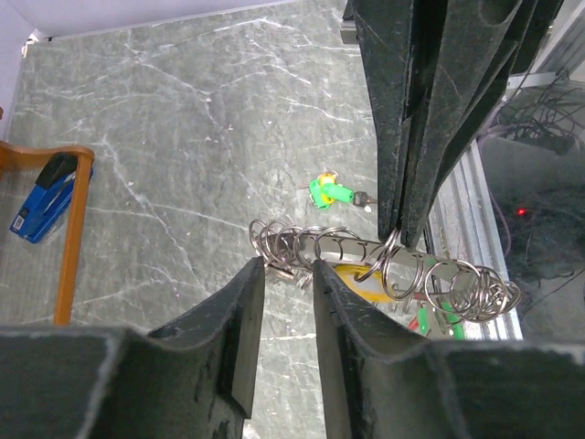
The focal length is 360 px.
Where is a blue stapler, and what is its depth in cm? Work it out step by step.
Location: (41, 196)
Opposite edges: (25, 239), (73, 157)
Span in the image = √((73 − 25)² + (239 − 157)²) = 95 px
True span ≈ 14.8 cm
Distance from the camera = focal length × true span ÷ span in the image = 360 × 14.8 ÷ 95 = 56.1 cm
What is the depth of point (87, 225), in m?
0.578
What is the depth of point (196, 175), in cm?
58.1
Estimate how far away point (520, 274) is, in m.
0.475
